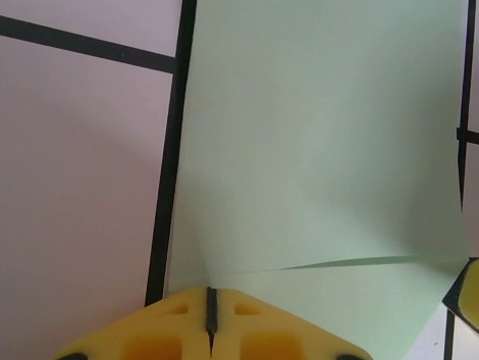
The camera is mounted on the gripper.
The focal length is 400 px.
What planar move lines the claw up with the pale mint-green sheet located at [322, 116], no forward motion, in cm? Just the number. Use signs: + is right and up.
=> [+3.0, +3.4]
